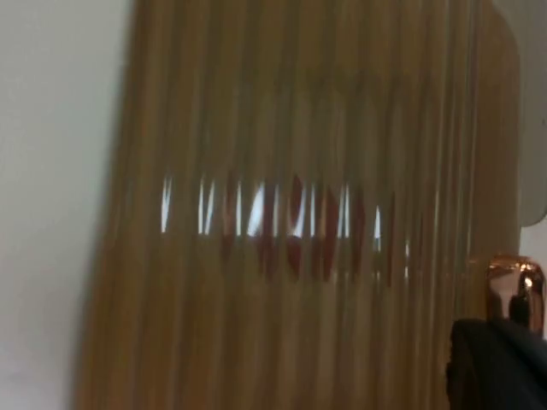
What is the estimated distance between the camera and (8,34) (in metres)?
0.418

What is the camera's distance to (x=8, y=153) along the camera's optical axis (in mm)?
395

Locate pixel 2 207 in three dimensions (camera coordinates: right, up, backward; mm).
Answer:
(-195, 5, -377)

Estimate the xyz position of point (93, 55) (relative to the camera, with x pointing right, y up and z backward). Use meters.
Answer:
(-0.137, 0.119, -0.396)

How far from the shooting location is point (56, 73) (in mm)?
404

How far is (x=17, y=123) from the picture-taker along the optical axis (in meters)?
0.404

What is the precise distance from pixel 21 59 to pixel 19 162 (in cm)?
8.9

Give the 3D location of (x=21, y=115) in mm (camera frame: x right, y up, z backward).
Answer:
(-195, 76, -405)

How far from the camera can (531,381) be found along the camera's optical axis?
112 millimetres

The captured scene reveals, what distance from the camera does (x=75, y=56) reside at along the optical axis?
40.1 centimetres

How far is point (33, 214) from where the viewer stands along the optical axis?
36.8cm

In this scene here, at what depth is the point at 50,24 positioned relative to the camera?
1.352ft

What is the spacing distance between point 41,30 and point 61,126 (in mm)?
88

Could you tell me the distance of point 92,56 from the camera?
0.395 m
